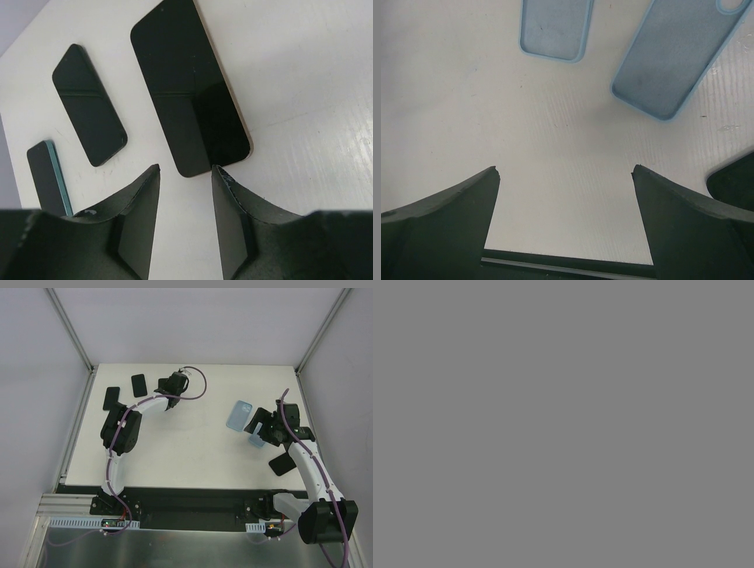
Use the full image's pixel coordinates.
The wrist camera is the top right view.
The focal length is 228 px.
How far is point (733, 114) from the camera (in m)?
0.214
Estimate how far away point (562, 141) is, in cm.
29.3
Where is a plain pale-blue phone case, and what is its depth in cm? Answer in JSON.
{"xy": [678, 52], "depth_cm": 21.4}
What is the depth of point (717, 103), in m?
0.216
